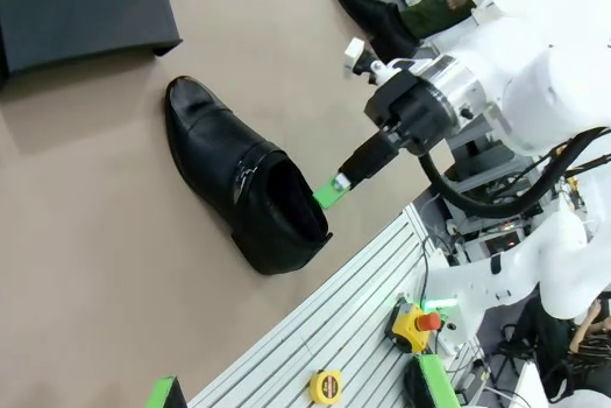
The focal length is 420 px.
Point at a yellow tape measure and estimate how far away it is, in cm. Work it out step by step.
Position in the image: (325, 385)
Opposite edges: (325, 370), (325, 405)
Size in the image = 405 - 370 = 35 px
Physical size ≈ 6.0 cm
Distance from the camera = focal length × physical size / size in the image = 420 × 6.0 / 35 = 72.0 cm
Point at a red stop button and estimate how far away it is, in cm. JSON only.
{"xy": [427, 321], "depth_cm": 81.8}
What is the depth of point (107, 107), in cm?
43.3
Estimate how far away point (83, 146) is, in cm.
40.5
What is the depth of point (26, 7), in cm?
30.6
